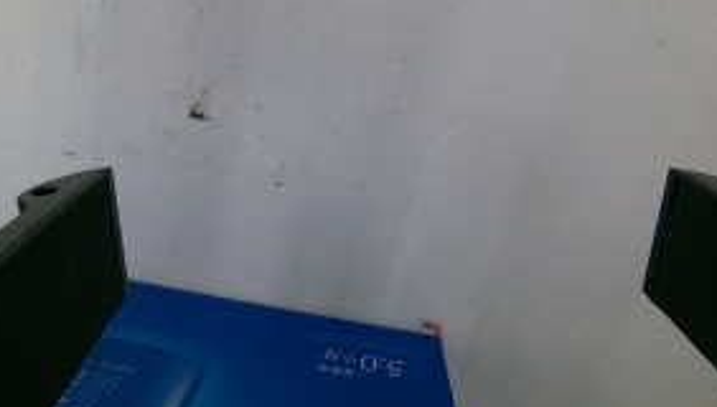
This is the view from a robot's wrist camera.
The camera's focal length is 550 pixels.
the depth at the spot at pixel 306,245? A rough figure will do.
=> Around 0.23 m.
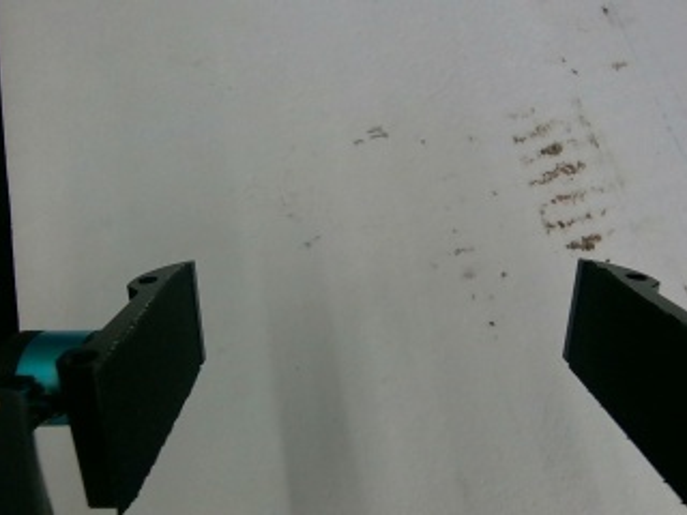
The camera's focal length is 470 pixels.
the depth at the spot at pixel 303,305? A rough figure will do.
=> Around 0.19 m.
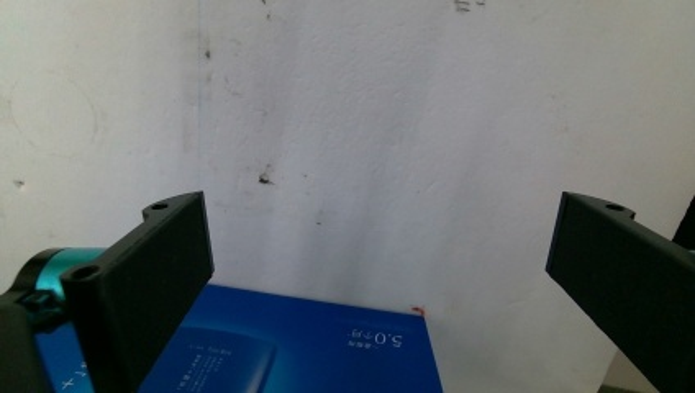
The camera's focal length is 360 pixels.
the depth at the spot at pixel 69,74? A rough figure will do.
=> Around 0.20 m.
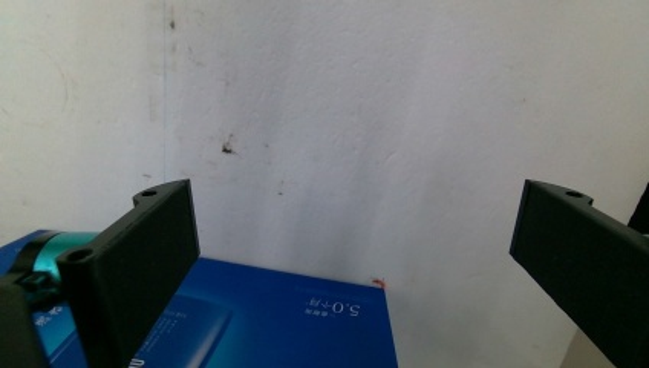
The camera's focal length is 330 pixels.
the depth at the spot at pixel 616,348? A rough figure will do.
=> Around 0.07 m.
